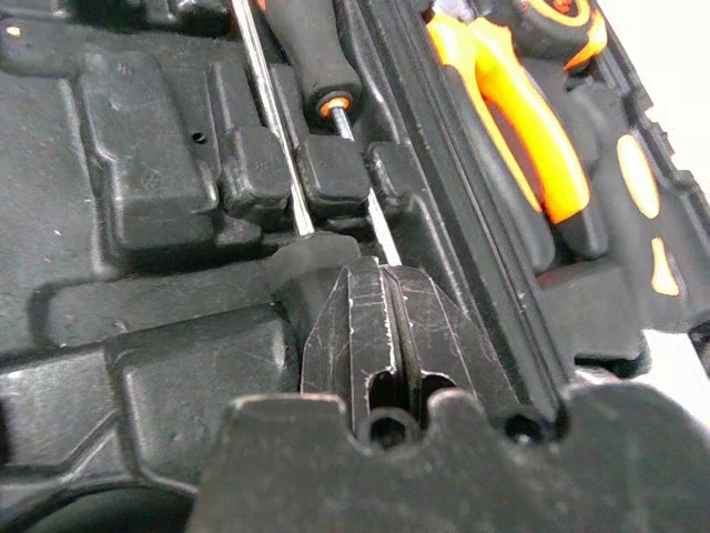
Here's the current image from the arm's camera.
the spot at (x=232, y=270) range from camera	12 centimeters
front-most of the spot at (x=54, y=27), the spot at (x=152, y=343)	the spot at (x=152, y=343)
depth of the spot at (x=442, y=119)	14 centimeters
line length the spot at (x=442, y=119) to the spot at (x=120, y=162)	10 centimeters
